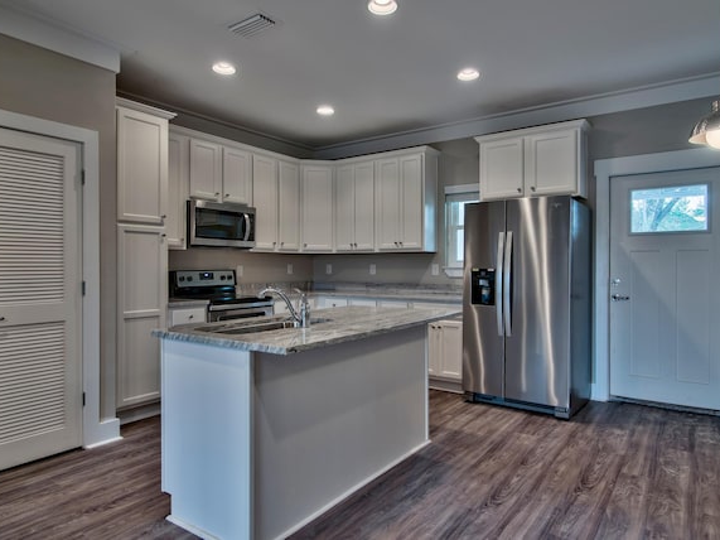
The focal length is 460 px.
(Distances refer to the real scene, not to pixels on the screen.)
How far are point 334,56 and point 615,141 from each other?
101 inches

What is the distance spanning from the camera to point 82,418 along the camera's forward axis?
3.07m

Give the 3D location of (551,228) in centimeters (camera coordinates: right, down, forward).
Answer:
(152, -32, 365)

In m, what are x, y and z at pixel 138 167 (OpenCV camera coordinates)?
(-1.66, -0.77, 3.48)

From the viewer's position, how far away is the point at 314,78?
12.1 feet

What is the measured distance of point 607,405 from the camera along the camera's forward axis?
3.98 m

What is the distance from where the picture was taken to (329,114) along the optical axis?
4.57 m

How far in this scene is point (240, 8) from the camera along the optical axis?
8.75 feet

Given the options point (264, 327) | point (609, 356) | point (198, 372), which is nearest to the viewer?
point (198, 372)

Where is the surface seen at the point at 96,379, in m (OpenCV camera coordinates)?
(-1.76, 0.73, 3.12)

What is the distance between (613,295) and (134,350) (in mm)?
3986

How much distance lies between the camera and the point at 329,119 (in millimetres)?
4750

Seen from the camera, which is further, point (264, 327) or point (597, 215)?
point (597, 215)

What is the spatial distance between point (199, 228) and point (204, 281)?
1.95 ft

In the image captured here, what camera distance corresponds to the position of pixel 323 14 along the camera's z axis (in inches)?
107

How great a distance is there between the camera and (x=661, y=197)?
3877 millimetres

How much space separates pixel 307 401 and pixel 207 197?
111 inches

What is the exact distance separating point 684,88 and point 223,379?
13.5ft

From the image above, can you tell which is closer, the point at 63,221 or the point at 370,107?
the point at 63,221

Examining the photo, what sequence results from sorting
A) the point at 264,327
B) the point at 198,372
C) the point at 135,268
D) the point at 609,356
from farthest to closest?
the point at 609,356 → the point at 135,268 → the point at 264,327 → the point at 198,372

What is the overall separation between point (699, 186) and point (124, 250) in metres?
4.49

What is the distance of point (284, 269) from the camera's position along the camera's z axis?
5594mm

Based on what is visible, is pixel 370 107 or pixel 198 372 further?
pixel 370 107
